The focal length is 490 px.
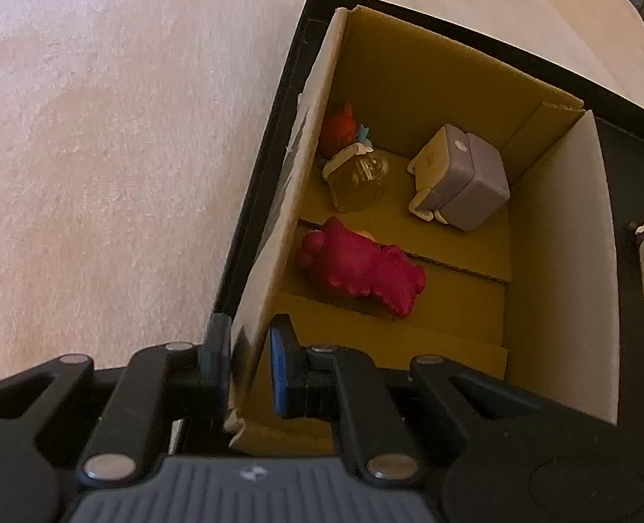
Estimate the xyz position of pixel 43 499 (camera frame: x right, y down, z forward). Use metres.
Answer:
(-0.033, 0.031, 0.048)

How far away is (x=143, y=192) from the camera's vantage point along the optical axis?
9.41 inches

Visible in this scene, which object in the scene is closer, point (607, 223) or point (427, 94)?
point (607, 223)

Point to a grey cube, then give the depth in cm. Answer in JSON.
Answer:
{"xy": [464, 183], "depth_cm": 23.5}

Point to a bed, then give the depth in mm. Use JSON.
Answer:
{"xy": [0, 102], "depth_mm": 239}

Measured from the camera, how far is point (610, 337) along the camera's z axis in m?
0.170

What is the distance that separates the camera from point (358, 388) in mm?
86

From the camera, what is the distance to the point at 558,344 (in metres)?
0.202

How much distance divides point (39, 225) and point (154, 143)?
79 millimetres

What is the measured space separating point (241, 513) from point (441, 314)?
20.8 centimetres

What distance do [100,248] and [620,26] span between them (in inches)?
22.35

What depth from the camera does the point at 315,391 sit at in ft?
0.323

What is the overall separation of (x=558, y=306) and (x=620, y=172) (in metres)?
0.209

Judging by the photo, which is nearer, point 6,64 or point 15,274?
point 15,274

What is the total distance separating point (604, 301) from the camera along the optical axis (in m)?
0.181

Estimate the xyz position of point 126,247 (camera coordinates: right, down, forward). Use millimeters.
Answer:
(-96, -6, 225)

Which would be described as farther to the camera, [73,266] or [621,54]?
[621,54]

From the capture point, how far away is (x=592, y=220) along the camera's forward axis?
20.1cm

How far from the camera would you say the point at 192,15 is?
300 mm
